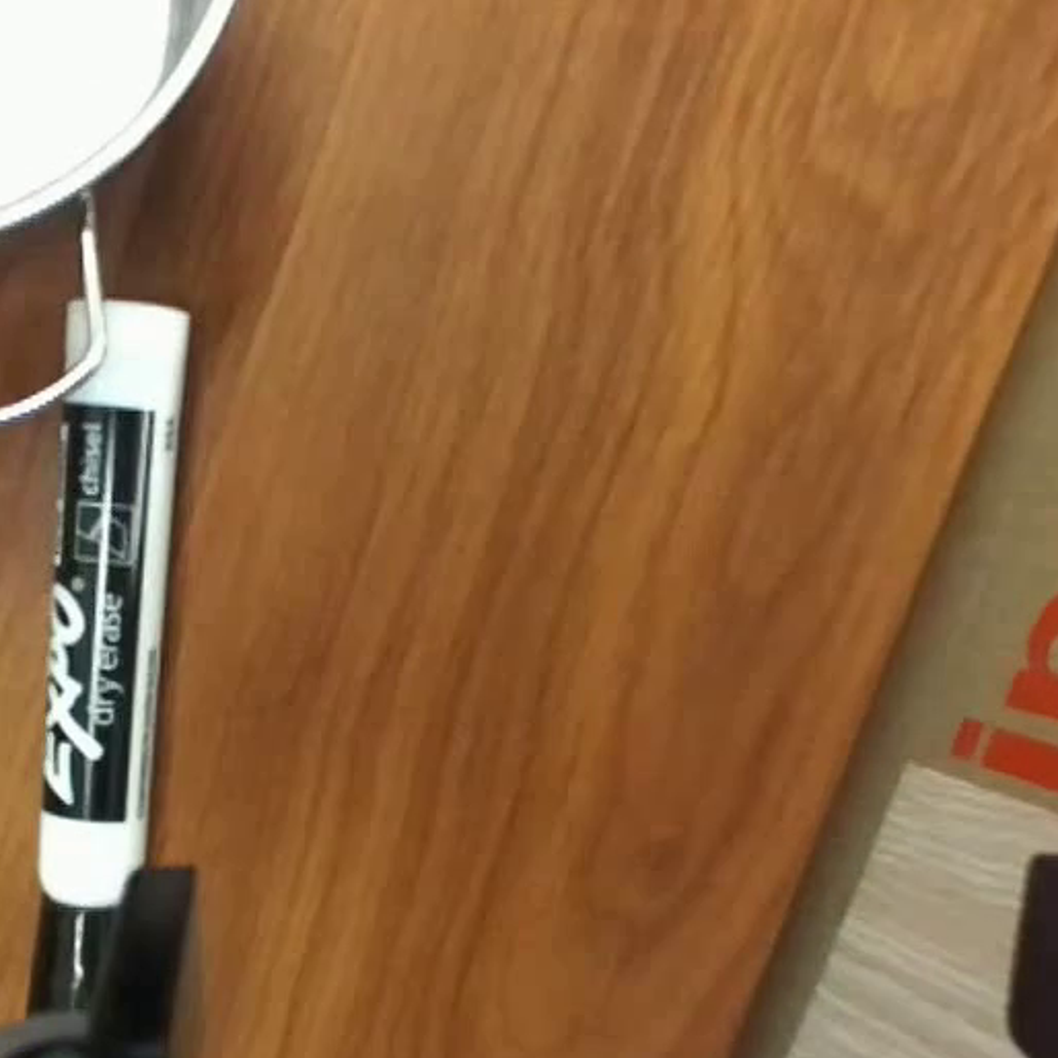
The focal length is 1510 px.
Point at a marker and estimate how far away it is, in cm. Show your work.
Location: (101, 616)
Endpoints: (47, 650), (162, 660)
Span in the image = √((162 - 47)² + (660 - 650)²) = 115 px
Actual span ≈ 1.8 cm
Distance = focal length × actual span / span in the image = 1510 × 1.8 / 115 = 23.6 cm
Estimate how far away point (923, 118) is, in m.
0.247
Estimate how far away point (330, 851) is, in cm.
25.3
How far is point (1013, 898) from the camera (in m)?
0.237
